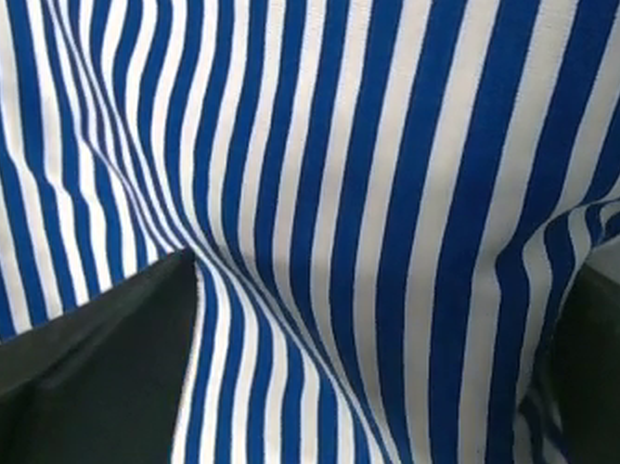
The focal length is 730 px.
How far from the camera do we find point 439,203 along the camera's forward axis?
0.109 meters

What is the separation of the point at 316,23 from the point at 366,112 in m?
0.017

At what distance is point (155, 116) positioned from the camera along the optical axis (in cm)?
14.8

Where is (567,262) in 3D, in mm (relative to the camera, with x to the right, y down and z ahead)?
(40, 5, 112)

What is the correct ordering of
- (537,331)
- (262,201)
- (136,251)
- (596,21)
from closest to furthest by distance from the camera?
(596,21) < (537,331) < (262,201) < (136,251)

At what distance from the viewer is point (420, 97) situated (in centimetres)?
10.5

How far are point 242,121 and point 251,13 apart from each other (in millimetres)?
20

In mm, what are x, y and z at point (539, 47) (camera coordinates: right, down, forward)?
(30, -24, 93)

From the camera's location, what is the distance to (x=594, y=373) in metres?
0.112

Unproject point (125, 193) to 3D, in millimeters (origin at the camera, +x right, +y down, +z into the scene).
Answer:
(-42, -9, 171)

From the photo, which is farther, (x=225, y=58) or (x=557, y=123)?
(x=225, y=58)

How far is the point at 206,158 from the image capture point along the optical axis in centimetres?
14.2

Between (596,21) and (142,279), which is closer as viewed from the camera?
(596,21)

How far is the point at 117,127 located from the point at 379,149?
7.0 centimetres

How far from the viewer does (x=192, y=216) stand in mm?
152

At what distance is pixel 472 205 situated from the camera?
10.5 cm

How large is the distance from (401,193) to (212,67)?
45 millimetres

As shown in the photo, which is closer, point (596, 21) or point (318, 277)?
point (596, 21)

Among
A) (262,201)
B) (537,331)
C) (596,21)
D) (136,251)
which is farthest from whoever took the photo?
(136,251)

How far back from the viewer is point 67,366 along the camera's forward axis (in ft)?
0.302

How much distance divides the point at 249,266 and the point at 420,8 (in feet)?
0.213

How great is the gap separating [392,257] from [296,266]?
0.023 metres

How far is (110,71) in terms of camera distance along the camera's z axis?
6.04 inches
